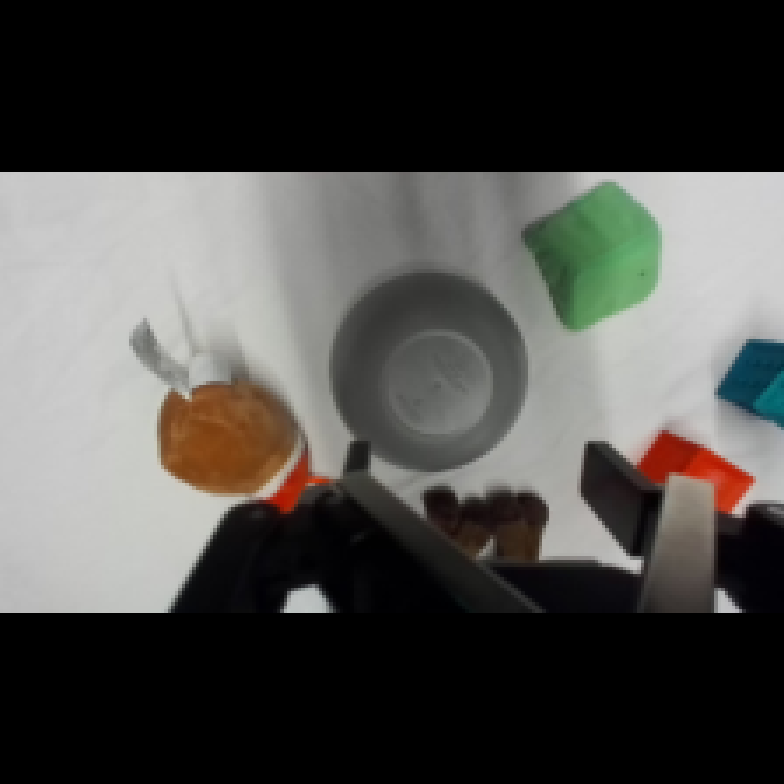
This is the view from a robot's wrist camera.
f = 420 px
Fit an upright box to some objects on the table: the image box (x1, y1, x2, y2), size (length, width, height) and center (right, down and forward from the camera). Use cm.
- gray bowl: [332, 273, 528, 472]; [15.6, 15.3, 7.0]; [3.0, -1.7, 34.9] cm
- green block: [525, 182, 662, 329]; [9.8, 8.4, 4.3]; [16.7, -11.0, 35.1] cm

